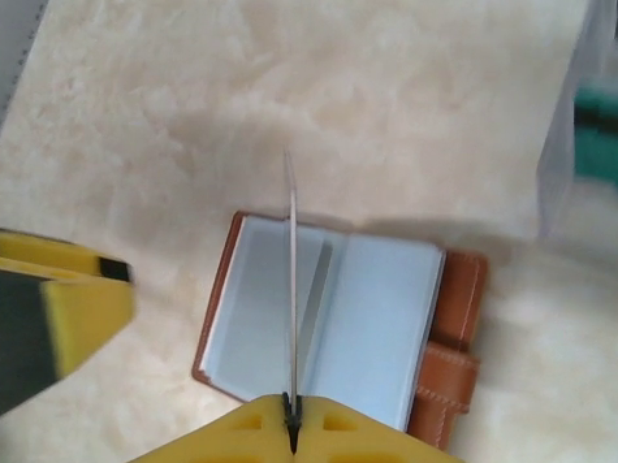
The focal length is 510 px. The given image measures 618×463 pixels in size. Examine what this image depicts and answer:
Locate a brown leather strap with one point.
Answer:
(450, 376)

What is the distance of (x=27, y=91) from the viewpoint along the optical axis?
1.692 feet

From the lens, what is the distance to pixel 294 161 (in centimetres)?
29.9

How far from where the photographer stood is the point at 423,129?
0.259 metres

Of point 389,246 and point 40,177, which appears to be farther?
point 40,177

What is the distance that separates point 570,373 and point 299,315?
12.1 cm

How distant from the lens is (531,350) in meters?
0.209

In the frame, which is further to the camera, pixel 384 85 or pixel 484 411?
pixel 384 85

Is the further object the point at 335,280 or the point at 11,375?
the point at 335,280

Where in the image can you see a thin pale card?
(292, 252)

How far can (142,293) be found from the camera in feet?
1.142

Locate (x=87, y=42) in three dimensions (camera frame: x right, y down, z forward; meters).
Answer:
(-0.207, -0.177, 0.469)

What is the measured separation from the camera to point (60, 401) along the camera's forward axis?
1.216 feet

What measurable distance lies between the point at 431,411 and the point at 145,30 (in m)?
0.372

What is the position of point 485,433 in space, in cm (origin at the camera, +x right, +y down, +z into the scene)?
(7.3, 8.3, 21.1)

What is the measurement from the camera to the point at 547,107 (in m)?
0.227

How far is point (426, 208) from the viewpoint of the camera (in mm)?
248

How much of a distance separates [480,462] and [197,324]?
177 millimetres

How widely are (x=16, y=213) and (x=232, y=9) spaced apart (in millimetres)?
285
